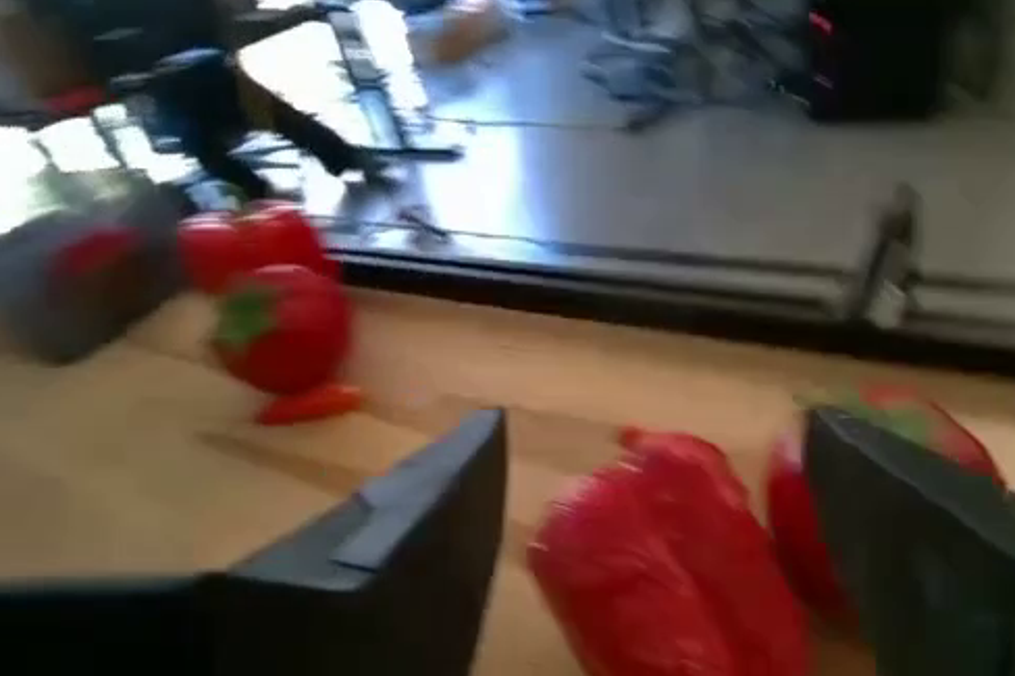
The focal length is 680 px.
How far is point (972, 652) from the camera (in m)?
0.07
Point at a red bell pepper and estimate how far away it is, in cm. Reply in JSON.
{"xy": [656, 570], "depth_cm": 17.3}
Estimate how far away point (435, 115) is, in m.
3.88
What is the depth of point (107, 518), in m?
0.32
